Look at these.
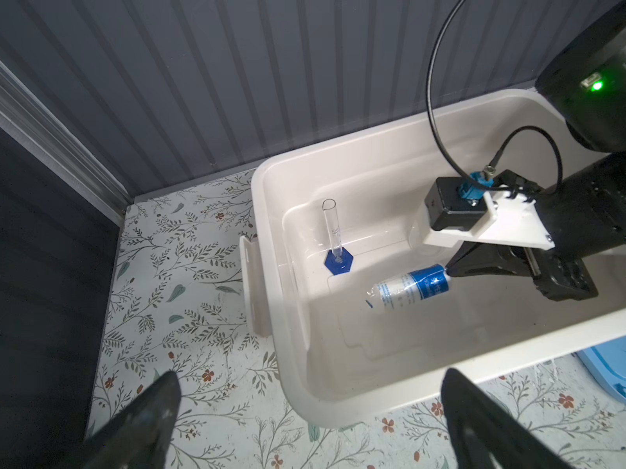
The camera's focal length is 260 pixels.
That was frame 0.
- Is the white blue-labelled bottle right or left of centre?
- Right.
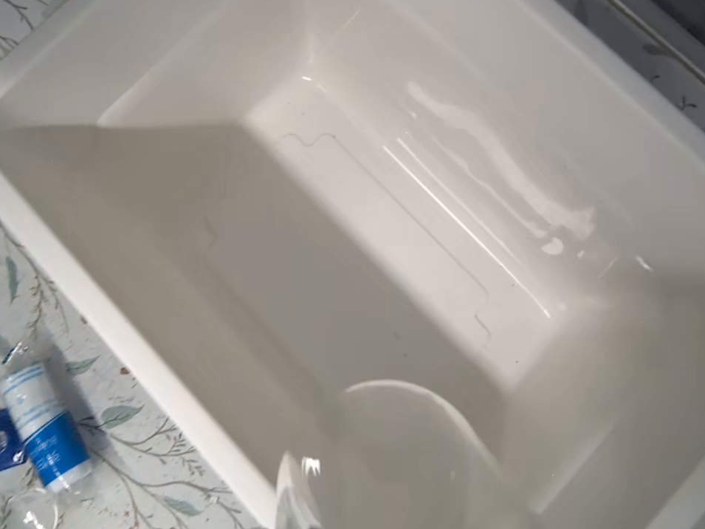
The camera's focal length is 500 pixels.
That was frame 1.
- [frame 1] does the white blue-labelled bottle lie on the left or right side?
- Left.
